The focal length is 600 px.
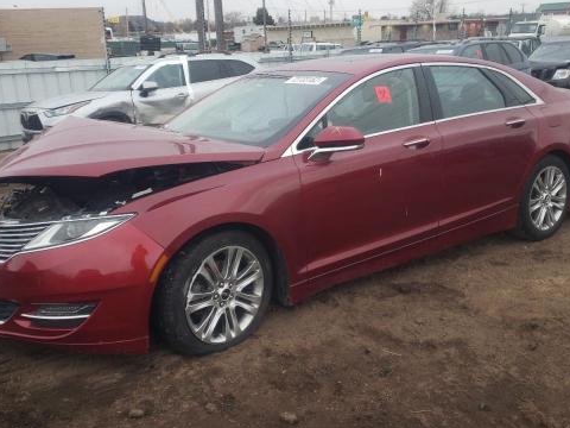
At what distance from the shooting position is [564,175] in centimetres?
520

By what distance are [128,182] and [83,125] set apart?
94 cm

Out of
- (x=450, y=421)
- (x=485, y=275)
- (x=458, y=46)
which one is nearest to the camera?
(x=450, y=421)

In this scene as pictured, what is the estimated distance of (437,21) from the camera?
201ft

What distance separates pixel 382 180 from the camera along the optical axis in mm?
3897

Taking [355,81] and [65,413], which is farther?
[355,81]

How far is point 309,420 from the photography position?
110 inches

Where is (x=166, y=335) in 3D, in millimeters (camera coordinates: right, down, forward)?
(-626, 644, 3203)

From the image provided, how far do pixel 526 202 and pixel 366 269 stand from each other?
1760 millimetres

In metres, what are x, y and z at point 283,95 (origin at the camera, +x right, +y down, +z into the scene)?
(-0.01, -0.81, 4.10)

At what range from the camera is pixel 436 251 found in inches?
174

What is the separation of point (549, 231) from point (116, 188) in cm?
366

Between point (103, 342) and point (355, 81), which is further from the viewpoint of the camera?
point (355, 81)

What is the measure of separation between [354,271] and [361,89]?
1195 millimetres

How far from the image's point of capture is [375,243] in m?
3.97

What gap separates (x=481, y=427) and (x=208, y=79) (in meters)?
9.11

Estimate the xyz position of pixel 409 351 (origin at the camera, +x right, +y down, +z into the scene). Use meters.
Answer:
(0.69, 0.76, 3.39)

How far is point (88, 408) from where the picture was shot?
2.90 metres

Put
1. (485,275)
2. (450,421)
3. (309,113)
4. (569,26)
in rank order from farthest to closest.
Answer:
(569,26)
(485,275)
(309,113)
(450,421)

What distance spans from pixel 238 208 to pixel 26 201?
1.34m

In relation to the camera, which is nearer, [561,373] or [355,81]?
[561,373]

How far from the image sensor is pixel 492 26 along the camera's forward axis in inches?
2537

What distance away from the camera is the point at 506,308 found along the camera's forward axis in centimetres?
391
